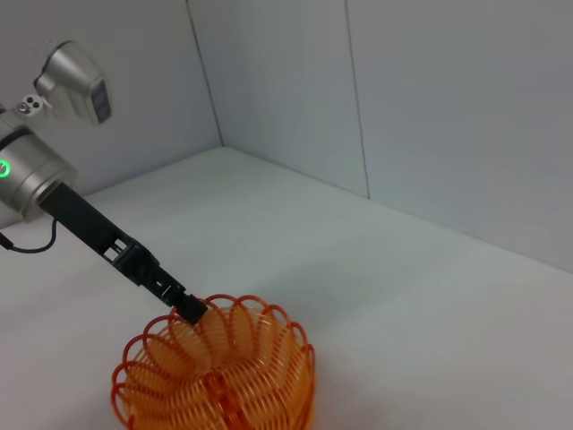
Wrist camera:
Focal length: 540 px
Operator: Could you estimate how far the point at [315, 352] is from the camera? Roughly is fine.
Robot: approx. 43 cm
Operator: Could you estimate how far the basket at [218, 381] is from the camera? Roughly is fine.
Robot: approx. 40 cm
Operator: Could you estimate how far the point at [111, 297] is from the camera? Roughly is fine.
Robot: approx. 57 cm
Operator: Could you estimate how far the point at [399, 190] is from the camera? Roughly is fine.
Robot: approx. 60 cm
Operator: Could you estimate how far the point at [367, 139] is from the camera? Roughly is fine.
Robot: approx. 62 cm
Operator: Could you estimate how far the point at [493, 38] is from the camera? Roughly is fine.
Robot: approx. 43 cm
